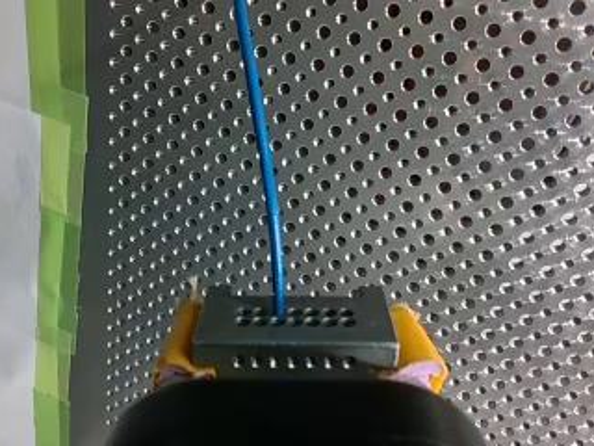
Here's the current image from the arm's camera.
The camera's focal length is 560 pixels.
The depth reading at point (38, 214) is 48.8 cm.
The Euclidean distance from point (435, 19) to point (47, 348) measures 46.4 cm.
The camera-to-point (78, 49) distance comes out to 41.5 cm.
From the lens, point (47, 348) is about 55.3 cm away.
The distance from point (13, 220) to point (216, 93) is 24.0 cm.
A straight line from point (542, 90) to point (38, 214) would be 40.8 cm long.
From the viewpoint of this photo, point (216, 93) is 39.8 cm away.
